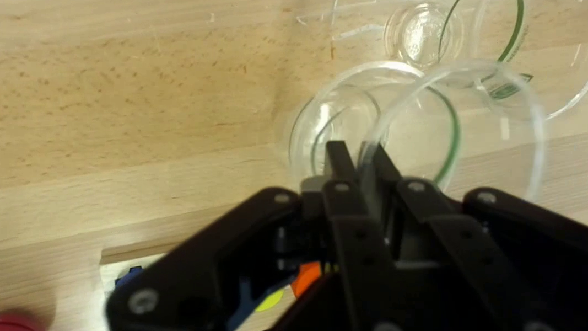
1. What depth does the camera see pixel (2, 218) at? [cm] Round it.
26 centimeters from the camera.
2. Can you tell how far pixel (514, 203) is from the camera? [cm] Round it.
Its depth is about 12 centimeters.
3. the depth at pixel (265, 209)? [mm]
I'd estimate 115 millimeters.
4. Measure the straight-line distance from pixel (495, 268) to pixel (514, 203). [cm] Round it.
I'd say 4 centimeters.
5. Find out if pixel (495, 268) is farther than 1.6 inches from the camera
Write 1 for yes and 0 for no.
1
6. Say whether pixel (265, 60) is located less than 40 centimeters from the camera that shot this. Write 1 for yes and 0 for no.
1
